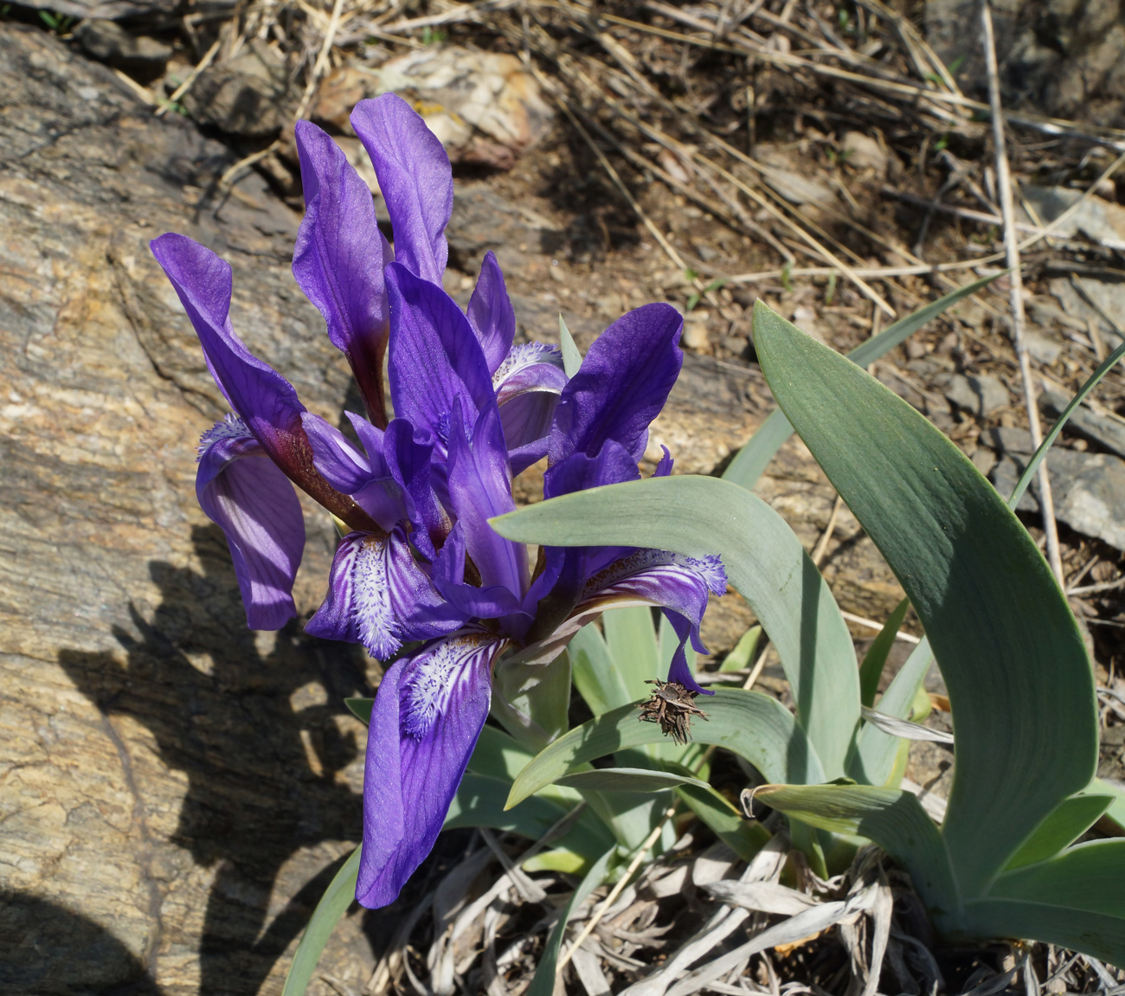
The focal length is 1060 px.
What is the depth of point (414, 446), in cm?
13.8
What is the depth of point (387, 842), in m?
0.136
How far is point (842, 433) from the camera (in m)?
0.138
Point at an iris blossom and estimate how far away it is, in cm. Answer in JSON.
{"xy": [427, 472], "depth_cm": 14.1}
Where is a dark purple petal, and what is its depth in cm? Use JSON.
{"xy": [247, 373], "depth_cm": 14.3}
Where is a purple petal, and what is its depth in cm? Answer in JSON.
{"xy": [344, 260], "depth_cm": 15.2}
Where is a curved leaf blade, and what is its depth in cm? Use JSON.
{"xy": [956, 594], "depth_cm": 13.9}
